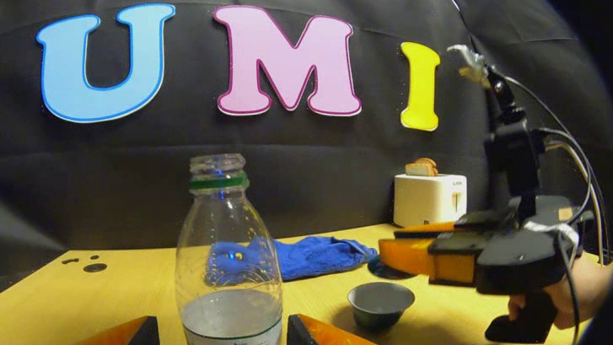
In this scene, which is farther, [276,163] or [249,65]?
[276,163]

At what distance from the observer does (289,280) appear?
425 millimetres

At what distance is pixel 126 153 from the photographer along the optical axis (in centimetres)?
47.5

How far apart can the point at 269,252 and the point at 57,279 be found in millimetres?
489

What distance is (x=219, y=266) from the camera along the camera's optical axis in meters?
0.119

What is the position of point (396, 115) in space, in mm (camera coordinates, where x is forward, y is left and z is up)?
(745, -270, 184)

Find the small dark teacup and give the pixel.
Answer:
[380, 304]

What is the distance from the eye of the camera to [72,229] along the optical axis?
1.464 ft

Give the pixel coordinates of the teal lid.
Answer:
(378, 270)

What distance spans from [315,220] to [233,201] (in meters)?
0.591

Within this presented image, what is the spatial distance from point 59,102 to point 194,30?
1.121 feet

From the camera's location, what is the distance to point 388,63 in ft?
2.312

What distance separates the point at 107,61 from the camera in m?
0.410

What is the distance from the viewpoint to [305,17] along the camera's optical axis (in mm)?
586

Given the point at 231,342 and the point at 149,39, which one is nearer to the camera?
the point at 231,342

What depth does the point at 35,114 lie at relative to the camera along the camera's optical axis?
35.9cm

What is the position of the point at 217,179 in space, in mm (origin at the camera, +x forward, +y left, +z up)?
(128, 43, -4)

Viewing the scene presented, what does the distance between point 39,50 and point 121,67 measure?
23.7 cm

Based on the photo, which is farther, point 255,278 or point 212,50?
point 212,50
